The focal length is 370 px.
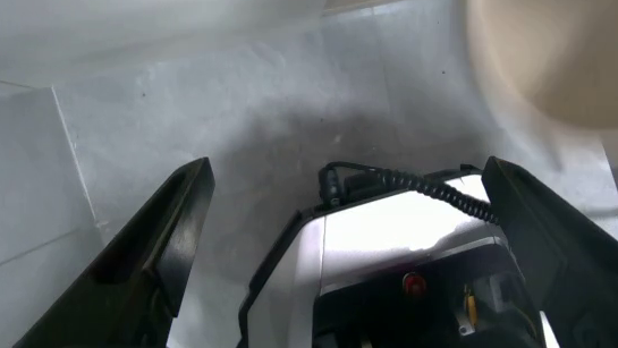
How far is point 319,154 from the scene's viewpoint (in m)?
0.688

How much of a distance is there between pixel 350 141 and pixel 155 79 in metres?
0.358

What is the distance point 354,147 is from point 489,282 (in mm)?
327

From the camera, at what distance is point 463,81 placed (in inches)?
27.52

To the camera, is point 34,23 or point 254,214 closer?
point 34,23

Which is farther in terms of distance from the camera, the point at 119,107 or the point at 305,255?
the point at 119,107

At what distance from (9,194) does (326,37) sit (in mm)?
539

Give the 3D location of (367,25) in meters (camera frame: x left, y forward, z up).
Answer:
(-0.108, 0.673, 0.268)

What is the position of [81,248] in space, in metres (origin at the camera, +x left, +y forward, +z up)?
(0.388, 0.638, -0.128)

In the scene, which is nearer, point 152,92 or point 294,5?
point 294,5

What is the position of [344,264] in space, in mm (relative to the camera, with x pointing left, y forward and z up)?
(-45, 459, -114)

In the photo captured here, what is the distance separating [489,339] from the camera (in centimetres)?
54.1

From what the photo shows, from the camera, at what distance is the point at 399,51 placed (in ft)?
2.238

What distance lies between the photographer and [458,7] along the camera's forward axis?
68.6 centimetres

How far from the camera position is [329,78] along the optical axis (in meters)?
0.676

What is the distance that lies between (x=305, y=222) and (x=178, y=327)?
417mm

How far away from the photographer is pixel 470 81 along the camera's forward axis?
2.297 ft

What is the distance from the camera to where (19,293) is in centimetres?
50.1

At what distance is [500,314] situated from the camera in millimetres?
580

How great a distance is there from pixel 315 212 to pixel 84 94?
0.465m

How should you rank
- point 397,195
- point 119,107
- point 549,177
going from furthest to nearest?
point 549,177 > point 119,107 > point 397,195

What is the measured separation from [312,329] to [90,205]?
1.514 feet

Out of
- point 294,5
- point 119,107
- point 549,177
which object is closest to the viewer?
point 294,5
